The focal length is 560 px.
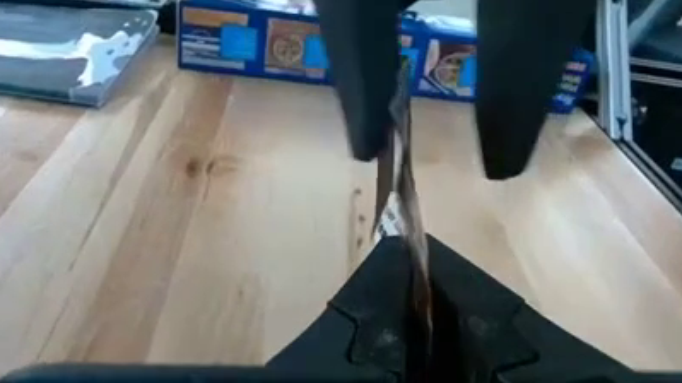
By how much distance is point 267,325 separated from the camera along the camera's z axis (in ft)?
0.79

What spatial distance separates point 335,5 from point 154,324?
173 millimetres

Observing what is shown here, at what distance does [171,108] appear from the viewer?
388mm

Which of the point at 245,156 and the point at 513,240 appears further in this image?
the point at 245,156

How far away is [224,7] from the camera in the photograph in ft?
1.39

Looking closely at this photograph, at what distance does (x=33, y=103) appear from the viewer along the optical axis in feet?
1.20

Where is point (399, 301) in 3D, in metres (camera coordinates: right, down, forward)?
(0.008, 0.015, 0.076)

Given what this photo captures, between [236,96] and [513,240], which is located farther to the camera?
[236,96]

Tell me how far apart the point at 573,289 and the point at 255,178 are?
188mm

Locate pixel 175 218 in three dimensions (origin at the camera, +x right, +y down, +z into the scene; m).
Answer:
(-0.086, 0.013, 0.290)

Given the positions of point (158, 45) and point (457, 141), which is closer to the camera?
point (457, 141)

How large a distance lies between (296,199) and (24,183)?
0.14 metres

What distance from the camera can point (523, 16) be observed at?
0.334 ft

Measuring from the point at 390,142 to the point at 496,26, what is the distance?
0.118 ft

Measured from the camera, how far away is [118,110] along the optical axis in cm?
37.6

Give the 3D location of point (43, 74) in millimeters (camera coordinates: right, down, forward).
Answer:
(-209, -83, 387)

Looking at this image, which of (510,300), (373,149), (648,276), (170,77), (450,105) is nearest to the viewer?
(510,300)

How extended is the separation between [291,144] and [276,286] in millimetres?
135

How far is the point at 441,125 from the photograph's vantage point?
43.6cm

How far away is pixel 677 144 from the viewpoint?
23.26 inches

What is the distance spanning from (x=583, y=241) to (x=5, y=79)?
15.32 inches

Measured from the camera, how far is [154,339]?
226 millimetres

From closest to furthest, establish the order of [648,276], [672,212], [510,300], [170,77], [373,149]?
[510,300] < [373,149] < [648,276] < [672,212] < [170,77]
